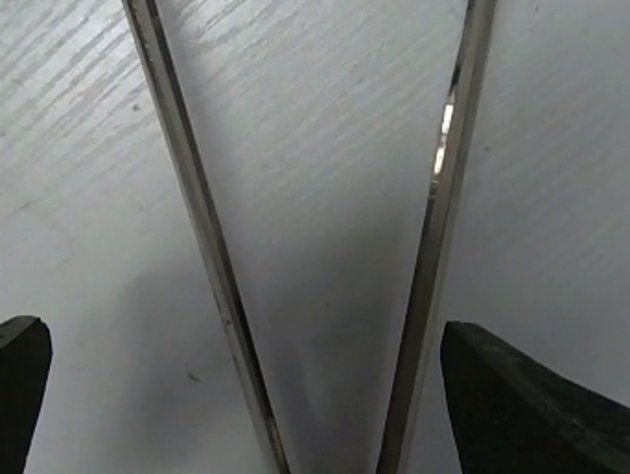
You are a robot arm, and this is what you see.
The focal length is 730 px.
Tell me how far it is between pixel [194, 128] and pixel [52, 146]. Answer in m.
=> Just about 0.036 m.
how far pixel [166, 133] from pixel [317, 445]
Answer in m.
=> The distance is about 0.092 m.
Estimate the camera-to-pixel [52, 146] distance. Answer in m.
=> The camera is 0.178 m from pixel [52, 146].
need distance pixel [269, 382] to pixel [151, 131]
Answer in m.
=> Approximately 0.072 m.
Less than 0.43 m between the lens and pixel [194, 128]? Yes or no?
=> yes
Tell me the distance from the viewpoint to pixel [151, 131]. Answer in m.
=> Its depth is about 0.178 m.
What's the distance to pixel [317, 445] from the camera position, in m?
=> Close to 0.196 m.
